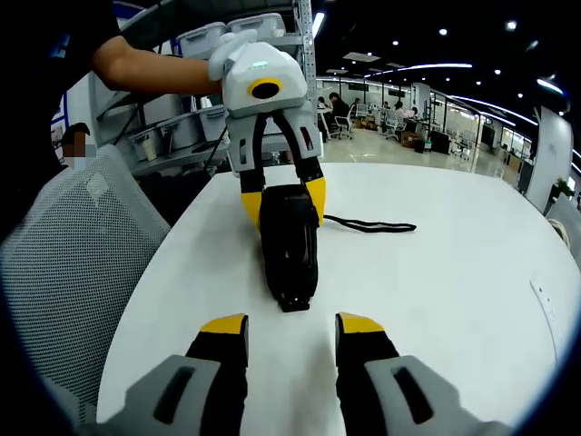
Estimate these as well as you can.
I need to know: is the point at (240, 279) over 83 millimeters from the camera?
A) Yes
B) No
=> A
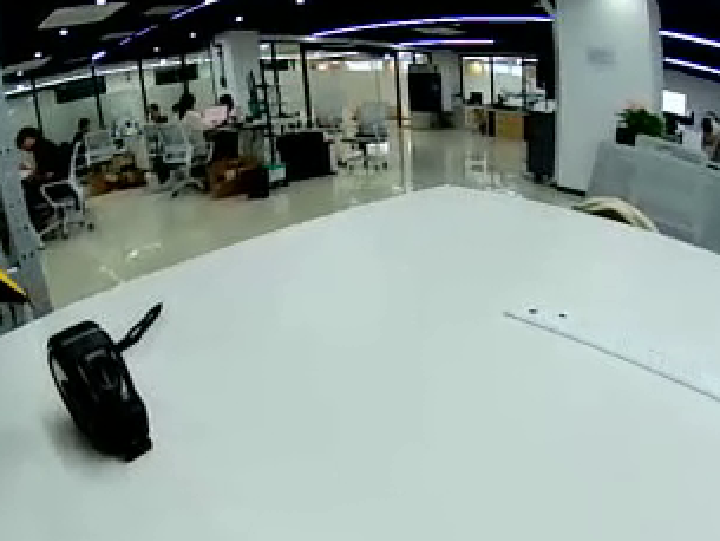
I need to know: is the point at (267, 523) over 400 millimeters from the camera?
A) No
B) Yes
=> A
